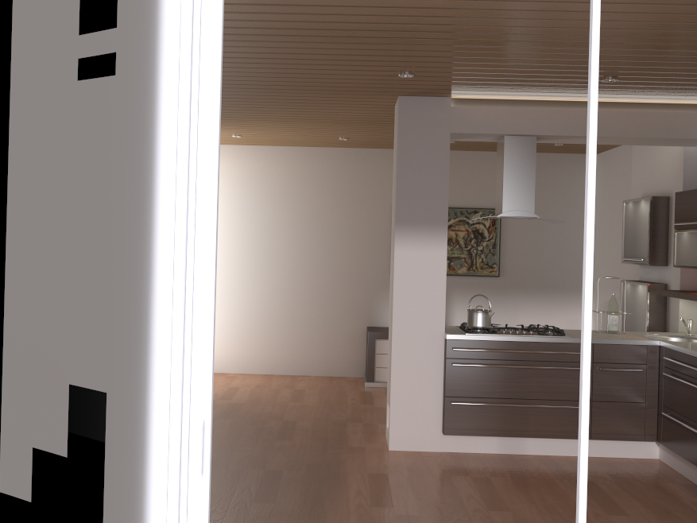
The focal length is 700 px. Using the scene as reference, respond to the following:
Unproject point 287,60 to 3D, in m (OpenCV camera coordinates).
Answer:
(-0.38, -1.26, 4.37)

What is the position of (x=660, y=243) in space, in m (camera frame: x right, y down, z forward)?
(2.68, -0.16, 6.12)

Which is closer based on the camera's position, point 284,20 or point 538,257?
point 284,20

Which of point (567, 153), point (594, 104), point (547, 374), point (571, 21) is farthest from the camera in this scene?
point (567, 153)

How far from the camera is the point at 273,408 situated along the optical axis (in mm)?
6626

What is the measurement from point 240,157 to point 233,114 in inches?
78.4

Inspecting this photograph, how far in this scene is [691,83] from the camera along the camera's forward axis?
15.6 feet

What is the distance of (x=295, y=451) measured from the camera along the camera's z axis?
529 centimetres

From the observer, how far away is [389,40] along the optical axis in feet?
12.8

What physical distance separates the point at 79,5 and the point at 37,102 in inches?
11.5

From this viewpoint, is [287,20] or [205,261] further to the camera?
[287,20]

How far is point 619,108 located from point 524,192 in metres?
0.96

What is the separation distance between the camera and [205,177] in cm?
195

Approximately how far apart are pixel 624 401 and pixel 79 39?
15.5ft

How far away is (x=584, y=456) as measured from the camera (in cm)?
197

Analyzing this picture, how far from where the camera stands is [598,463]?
5258mm

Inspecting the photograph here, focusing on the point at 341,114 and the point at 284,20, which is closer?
the point at 284,20

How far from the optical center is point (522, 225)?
832cm

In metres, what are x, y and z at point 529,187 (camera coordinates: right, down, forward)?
(1.39, -0.57, 5.45)

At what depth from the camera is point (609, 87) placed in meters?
4.93

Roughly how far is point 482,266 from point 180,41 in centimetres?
675

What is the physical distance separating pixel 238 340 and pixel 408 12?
5588 mm

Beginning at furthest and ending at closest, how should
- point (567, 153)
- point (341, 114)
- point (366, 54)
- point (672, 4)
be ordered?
point (567, 153) > point (341, 114) > point (366, 54) > point (672, 4)
